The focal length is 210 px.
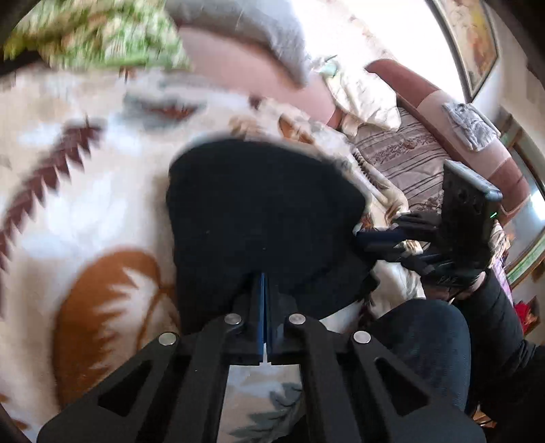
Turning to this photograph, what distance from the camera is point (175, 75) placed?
373 mm

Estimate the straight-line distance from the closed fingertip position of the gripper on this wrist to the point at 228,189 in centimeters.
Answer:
7.2

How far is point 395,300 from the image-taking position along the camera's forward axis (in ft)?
0.885

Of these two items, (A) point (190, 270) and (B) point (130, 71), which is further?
(B) point (130, 71)

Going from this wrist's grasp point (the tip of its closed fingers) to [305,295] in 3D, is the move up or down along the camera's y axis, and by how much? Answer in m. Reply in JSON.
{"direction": "down", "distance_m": 0.024}

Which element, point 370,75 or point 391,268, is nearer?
point 391,268

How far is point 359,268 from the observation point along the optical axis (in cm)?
19.4

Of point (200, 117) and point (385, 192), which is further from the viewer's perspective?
point (385, 192)

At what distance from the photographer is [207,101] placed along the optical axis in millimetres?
346

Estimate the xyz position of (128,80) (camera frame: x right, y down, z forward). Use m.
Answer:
(-0.238, -0.254, 0.253)

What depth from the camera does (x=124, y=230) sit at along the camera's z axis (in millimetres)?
132

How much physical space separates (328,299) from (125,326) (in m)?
0.158

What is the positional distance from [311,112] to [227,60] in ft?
1.203

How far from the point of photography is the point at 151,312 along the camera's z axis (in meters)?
0.111

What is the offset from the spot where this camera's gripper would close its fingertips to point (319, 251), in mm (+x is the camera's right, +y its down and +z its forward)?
(50, -10, 47)

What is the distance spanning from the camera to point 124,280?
112 mm

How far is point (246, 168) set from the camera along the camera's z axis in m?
0.173

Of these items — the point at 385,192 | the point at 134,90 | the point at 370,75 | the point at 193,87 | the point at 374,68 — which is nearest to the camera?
the point at 134,90

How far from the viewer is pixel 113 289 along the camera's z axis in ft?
0.342

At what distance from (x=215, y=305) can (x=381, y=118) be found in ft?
2.827

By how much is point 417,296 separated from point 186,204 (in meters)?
0.430

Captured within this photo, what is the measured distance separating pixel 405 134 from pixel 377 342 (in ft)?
2.822

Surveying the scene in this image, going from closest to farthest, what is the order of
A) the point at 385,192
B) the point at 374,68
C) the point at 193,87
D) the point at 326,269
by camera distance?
the point at 326,269 < the point at 193,87 < the point at 385,192 < the point at 374,68

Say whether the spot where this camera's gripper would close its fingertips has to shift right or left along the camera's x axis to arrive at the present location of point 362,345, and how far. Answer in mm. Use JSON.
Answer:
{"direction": "right", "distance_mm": 37}

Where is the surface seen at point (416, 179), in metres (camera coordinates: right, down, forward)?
(0.514, -0.143, 0.551)

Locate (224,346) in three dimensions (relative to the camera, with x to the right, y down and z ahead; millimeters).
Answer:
(-13, 43, 64)

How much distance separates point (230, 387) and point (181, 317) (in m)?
0.060
